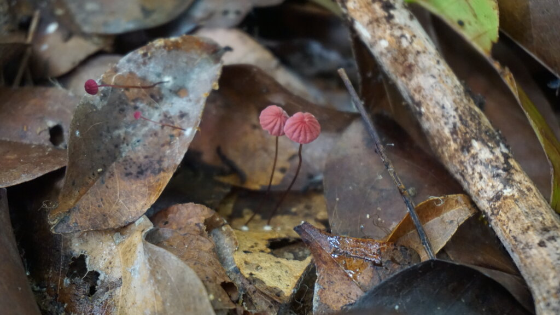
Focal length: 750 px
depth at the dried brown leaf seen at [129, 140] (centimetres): 18.0
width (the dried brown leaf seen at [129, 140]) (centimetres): 2.8
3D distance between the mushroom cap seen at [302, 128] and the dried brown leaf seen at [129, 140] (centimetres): 4.3
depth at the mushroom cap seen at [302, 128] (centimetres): 17.1
